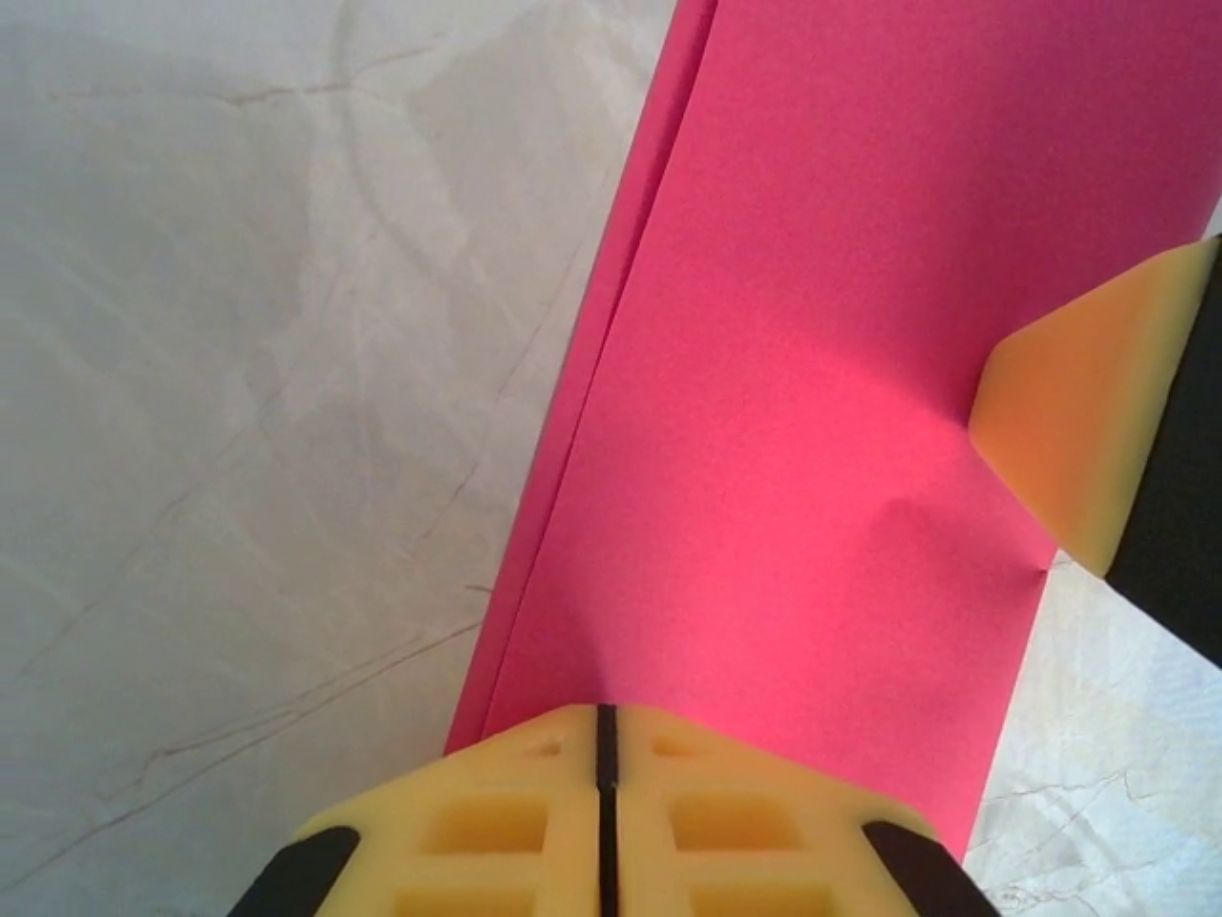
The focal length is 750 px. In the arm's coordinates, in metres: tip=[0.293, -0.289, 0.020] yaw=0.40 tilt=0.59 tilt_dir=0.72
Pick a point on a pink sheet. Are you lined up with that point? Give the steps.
Pink sheet: at (766, 543)
Going straight down, the gripper lands at: (597, 736)
Error right in the picture ≈ 0.024 m
Error up in the picture ≈ 0.021 m
Picture right, in the arm's axes = (cos(yaw), sin(yaw)) = (cos(0.40), sin(0.40)) = (0.921, 0.389)
Picture up, in the arm's axes = (-sin(yaw), cos(yaw)) = (-0.389, 0.921)
Move = error right * picture right + error up * picture up = 0.024 * (0.921, 0.389) + 0.021 * (-0.389, 0.921) = (0.014, 0.029) m
Goal = tip + move = (0.293, -0.289) + (0.014, 0.029) = (0.307, -0.260) m
Length of the move = sqrt(0.014^2 + 0.029^2) = 0.032 m
Lined up (within 0.02 m)? 0.032 >= 0.02, so no
